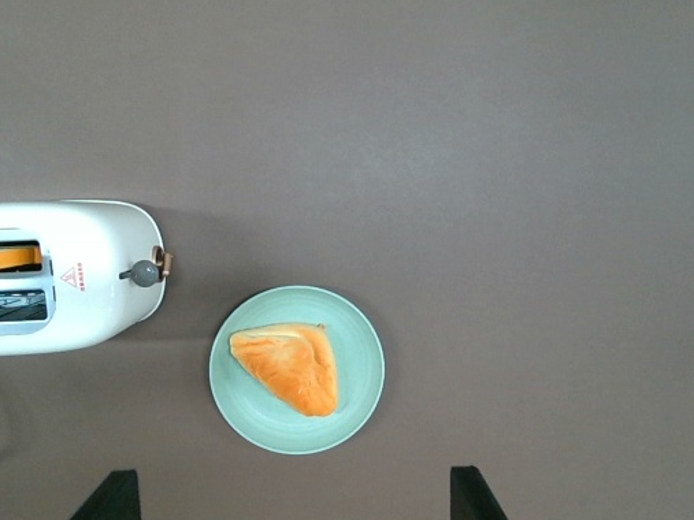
The range from the camera to the cream-white toaster at (19, 278) is 0.43 m.
Measured from the camera, the green plate at (248, 398) is 0.61 m away.
The distance from the cream-white toaster at (19, 278) to the green plate at (248, 398) is 0.28 m.
Measured from the camera, the point at (232, 277) is 0.60 m away.
